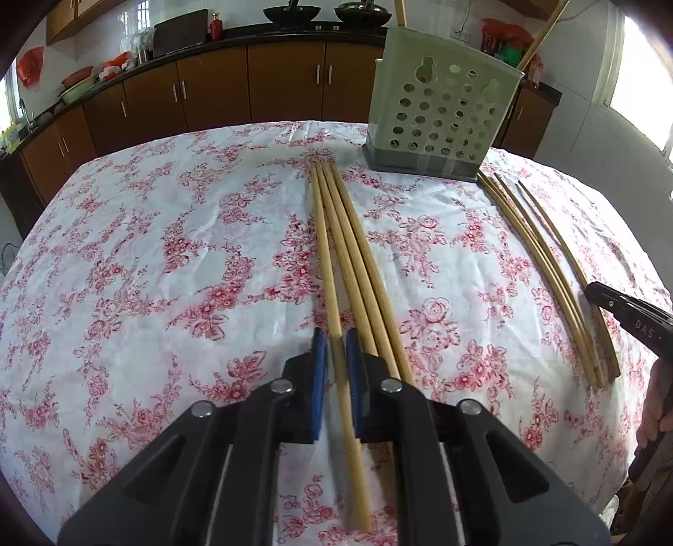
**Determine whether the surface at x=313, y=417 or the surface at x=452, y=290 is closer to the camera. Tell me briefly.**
The surface at x=313, y=417 is the nearer one.

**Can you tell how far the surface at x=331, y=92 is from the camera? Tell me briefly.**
Around 108.6 cm.

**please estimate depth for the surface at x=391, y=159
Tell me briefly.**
Depth: 23.1 cm.

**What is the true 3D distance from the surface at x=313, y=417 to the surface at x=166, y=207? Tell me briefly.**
21.3 cm or so.

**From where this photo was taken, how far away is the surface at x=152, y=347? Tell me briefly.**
I'd say 11.7 cm.

